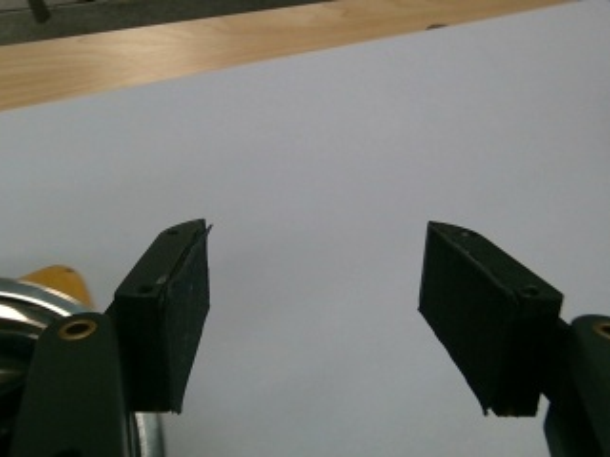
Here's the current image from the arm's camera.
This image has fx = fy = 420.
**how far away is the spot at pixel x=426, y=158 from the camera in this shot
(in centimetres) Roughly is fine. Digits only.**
30

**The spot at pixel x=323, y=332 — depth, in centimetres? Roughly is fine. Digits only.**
21

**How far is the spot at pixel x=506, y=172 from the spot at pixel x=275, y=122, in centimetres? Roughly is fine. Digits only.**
17

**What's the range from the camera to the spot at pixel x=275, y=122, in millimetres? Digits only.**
286

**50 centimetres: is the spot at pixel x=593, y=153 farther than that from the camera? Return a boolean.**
False

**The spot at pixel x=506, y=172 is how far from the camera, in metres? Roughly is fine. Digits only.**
0.31

